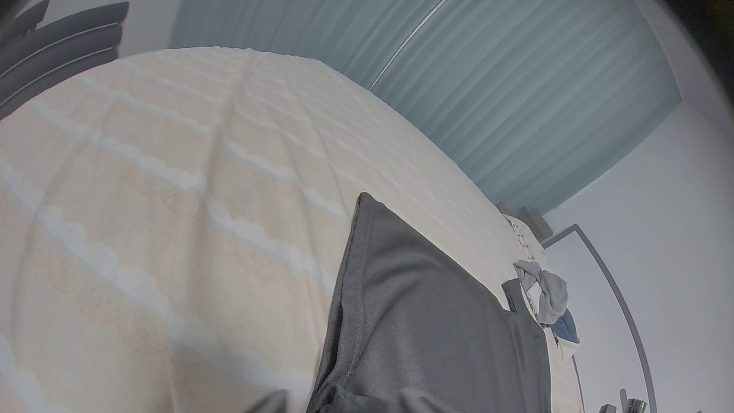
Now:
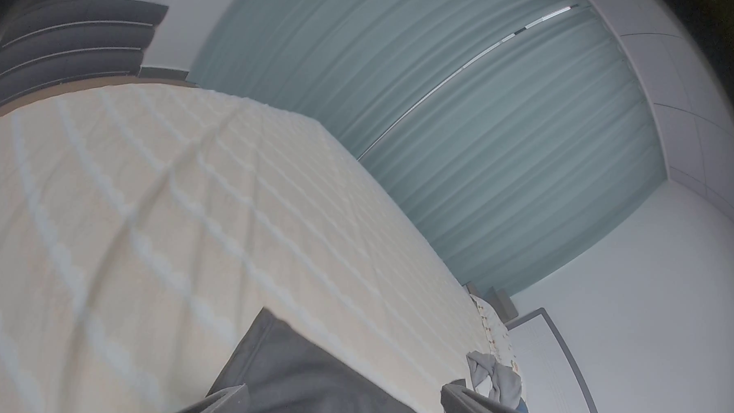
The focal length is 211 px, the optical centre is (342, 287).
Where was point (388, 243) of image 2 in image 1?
[425, 160]
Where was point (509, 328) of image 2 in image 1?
[545, 246]
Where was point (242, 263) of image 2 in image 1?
[327, 164]
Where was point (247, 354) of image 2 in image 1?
[364, 227]
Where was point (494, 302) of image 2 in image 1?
[528, 221]
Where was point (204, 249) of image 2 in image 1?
[293, 153]
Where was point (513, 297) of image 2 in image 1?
[545, 216]
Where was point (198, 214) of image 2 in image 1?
[274, 130]
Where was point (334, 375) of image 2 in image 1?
[428, 250]
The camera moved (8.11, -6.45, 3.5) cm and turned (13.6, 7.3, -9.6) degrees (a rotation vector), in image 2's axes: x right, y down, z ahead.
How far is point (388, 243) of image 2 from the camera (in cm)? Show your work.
Same point in image 1: (425, 160)
Lens distortion: too large to triangulate
Depth by eye ≈ 60.1 cm
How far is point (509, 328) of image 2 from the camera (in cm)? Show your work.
Same point in image 1: (545, 246)
Lens distortion: too large to triangulate
Depth by eye ≈ 143.5 cm
